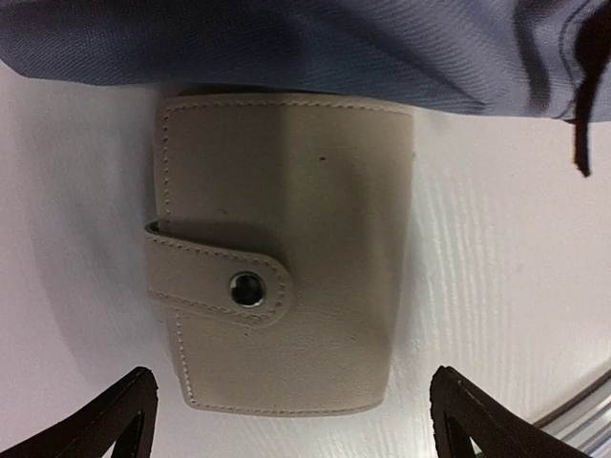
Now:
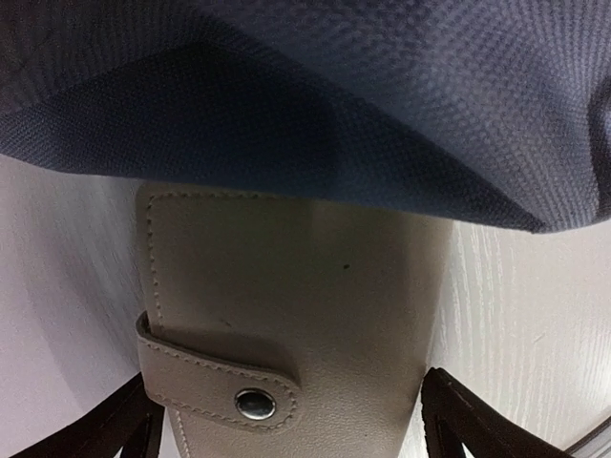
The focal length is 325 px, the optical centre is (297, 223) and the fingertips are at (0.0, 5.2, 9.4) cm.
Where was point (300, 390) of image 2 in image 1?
[288, 274]
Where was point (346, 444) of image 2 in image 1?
[334, 348]
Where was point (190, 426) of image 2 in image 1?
[187, 329]
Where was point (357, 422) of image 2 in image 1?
[343, 321]
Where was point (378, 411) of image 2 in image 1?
[362, 310]
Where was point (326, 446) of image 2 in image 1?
[315, 349]
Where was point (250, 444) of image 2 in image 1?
[244, 348]
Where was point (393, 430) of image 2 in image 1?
[377, 338]
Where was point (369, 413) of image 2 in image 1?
[354, 311]
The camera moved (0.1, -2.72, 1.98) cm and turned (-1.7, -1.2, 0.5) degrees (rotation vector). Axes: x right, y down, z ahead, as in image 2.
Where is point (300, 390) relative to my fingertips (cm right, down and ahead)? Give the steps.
Same point in image 1: (288, 274)
Lens distortion: too large to triangulate
Depth: about 7.0 cm
Right of the camera: about 0.1 cm
Down from the camera: about 4.0 cm
From the fingertips = (right, down, depth) - fingertips = (0.1, 4.0, 7.0) - (0.0, 5.2, 9.4) = (0.1, -1.2, -2.4) cm
Between the fingers? no
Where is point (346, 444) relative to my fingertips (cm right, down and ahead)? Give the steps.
Same point in image 1: (334, 348)
Lens distortion: too large to triangulate
Depth: about 7.5 cm
Right of the camera: about 1.4 cm
Down from the camera: about 6.1 cm
From the fingertips = (right, down, depth) - fingertips = (1.4, 6.1, 7.5) - (0.0, 5.2, 9.4) = (1.4, 0.9, -1.9) cm
Between the fingers? yes
